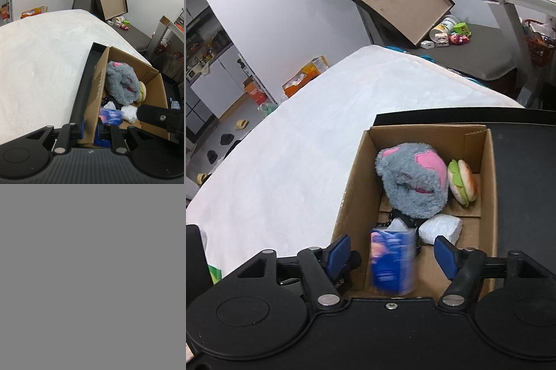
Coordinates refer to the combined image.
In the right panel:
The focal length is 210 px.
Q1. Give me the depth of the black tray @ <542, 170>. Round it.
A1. Approx. 24 centimeters.

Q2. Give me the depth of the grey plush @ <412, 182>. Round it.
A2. Approx. 23 centimeters.

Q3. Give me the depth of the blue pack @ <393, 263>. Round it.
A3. Approx. 22 centimeters.

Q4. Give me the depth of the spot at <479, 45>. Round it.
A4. Approx. 52 centimeters.

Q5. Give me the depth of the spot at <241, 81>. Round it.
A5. Approx. 202 centimeters.

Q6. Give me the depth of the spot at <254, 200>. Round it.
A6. Approx. 44 centimeters.

